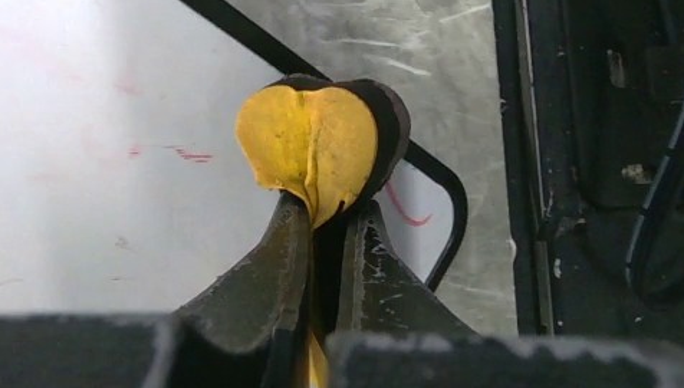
Query: For this photo, is the point at (512, 188) or the point at (79, 240) closer to the camera?
Result: the point at (79, 240)
Query: What's the as-the-crow-flies distance from the point at (79, 240) to the point at (17, 275)?
Result: 0.013 meters
Query: Range to the point at (677, 33)?
Result: 0.183 meters
Query: Could you estimate how far the point at (348, 283) is from the camera?
Result: 0.092 meters
